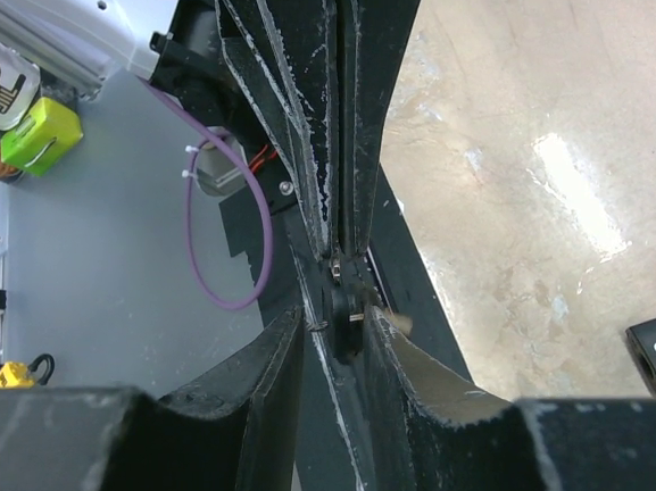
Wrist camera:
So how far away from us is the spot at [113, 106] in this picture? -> 62.5 centimeters
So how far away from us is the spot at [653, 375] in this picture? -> 25.2 centimeters
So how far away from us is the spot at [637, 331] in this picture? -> 25.0 centimeters
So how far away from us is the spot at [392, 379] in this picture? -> 8.3 centimeters
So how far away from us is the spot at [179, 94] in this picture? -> 35.1 centimeters
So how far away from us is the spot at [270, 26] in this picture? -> 9.4 centimeters
